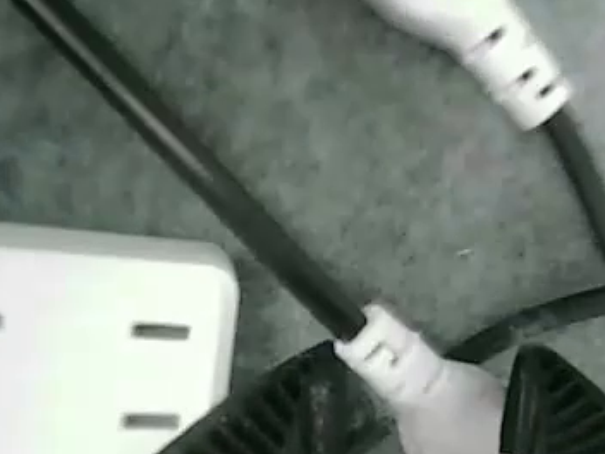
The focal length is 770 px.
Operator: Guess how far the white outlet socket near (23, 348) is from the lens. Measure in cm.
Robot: ~11.7 centimetres
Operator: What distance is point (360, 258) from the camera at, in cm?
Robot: ~12.4 centimetres
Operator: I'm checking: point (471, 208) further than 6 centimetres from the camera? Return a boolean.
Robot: True
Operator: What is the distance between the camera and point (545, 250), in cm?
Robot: ~12.9 centimetres
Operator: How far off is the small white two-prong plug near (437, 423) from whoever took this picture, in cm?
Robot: ~12.1 centimetres
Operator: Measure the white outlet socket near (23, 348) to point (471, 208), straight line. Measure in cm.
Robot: ~7.0 centimetres
